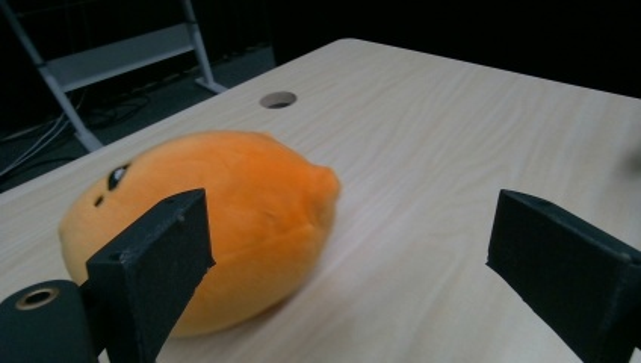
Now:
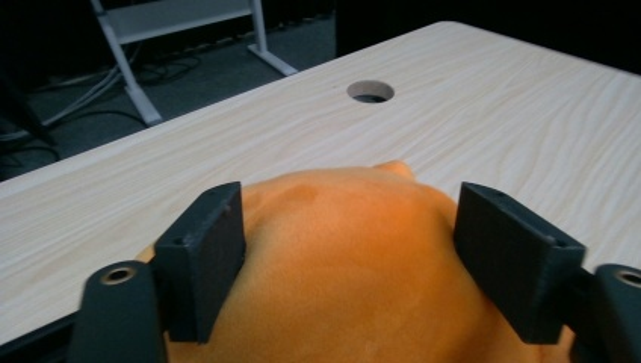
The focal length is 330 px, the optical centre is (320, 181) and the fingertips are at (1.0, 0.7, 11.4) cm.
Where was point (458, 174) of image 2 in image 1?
[337, 149]
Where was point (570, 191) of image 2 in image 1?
[416, 148]
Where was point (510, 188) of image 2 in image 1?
[373, 152]
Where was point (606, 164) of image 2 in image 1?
[444, 127]
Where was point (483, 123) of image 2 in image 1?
[361, 111]
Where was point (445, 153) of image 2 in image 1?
[329, 136]
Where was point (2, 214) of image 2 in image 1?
out of view
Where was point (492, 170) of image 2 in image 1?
[362, 142]
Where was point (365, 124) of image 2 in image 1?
[270, 125]
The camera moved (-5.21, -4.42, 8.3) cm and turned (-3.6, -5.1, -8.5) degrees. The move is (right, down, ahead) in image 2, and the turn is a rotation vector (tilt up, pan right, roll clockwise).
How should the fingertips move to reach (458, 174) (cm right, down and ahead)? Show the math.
Same point in image 1: (337, 149)
Lens distortion: small
Without the rotation = (337, 149) rotated by (3.6, 5.1, 8.5) degrees = (373, 133)
Parallax in x = 373 - 458 = -85 px
Pixels from centre = 373 - 320 = 53 px
Depth = (focal length * move right - pixels from centre * move ahead) / parallax = (330 * (-5.21) - 53 * 8.3) / (-85) = (-1719.3 - 439.9) / (-85) = -2159.2 / (-85) = 25.4 cm
Right of the camera = (x - centre x) * depth / focal length = (458 - 320) * 25.4 / 330 = 10.6 cm
Down from the camera = (y - centre y) * depth / focal length = (174 - 181) * 25.4 / 330 = -0.5 cm
Offset = (right, down, depth) - fingertips = (10.6, -0.5, 25.4) - (1.0, 0.7, 11.4) = (9.6, -1.2, 14.0) cm
If I closed now, would that point be between the fingertips? no
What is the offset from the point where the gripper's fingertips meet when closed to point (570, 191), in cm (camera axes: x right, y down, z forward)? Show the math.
Same point in image 1: (416, 148)
Lens distortion: small
Without the rotation = (416, 148) rotated by (3.6, 5.1, 8.5) degrees = (455, 143)
Parallax in x = 455 - 570 = -115 px
Pixels from centre = 455 - 320 = 135 px
Depth = (focal length * move right - pixels from centre * move ahead) / parallax = (330 * (-5.21) - 135 * 8.3) / (-115) = (-1719.3 - 1120.5) / (-115) = -2839.8 / (-115) = 24.7 cm
Right of the camera ~ 19.0 cm
Down from the camera ~ 0.7 cm
Offset = (right, down, depth) - fingertips = (19.0, 0.7, 24.7) - (1.0, 0.7, 11.4) = (18.0, 0.0, 13.3) cm
If I closed now, would that point be between the fingertips? no
